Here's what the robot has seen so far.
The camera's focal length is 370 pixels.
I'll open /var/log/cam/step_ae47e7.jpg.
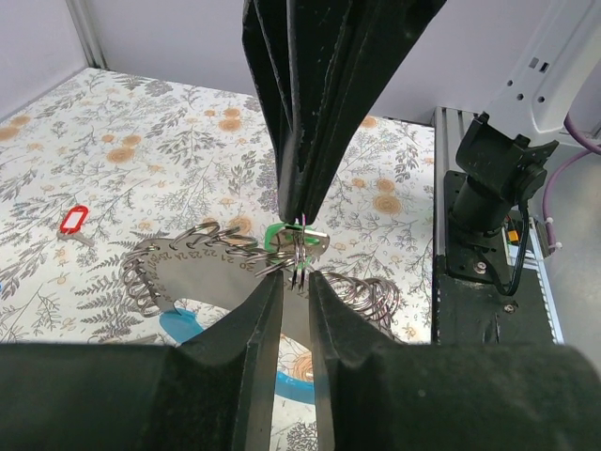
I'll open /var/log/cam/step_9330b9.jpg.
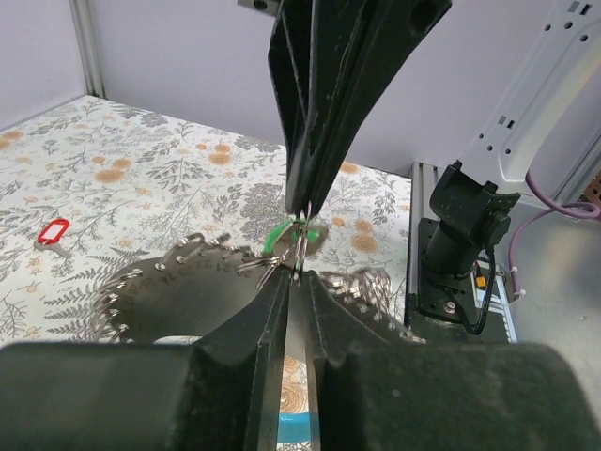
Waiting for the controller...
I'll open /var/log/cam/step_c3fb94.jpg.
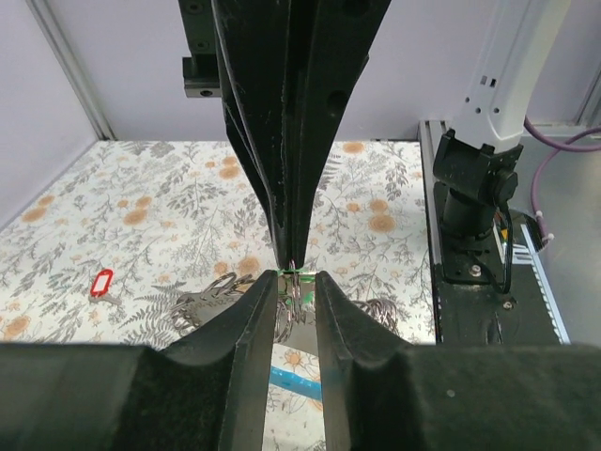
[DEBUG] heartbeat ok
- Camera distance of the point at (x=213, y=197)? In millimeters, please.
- 630mm
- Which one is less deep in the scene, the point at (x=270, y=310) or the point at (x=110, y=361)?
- the point at (x=110, y=361)
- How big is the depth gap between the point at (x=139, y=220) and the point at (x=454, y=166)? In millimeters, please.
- 188mm
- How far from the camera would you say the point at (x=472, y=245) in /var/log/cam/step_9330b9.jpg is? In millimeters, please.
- 444mm
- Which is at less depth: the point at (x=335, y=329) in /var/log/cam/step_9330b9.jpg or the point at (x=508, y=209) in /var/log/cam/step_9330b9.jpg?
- the point at (x=335, y=329) in /var/log/cam/step_9330b9.jpg
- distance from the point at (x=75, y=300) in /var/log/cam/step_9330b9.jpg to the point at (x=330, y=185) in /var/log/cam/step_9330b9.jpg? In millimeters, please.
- 363mm
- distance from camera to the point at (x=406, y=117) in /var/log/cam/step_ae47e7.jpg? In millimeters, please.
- 735mm
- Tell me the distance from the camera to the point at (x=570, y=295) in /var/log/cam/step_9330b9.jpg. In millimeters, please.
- 507mm
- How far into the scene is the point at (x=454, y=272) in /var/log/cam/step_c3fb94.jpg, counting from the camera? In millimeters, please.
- 452mm
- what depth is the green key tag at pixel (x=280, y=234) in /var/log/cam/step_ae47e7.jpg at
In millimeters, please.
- 145mm
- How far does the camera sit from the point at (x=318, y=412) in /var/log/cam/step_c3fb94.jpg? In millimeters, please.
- 358mm
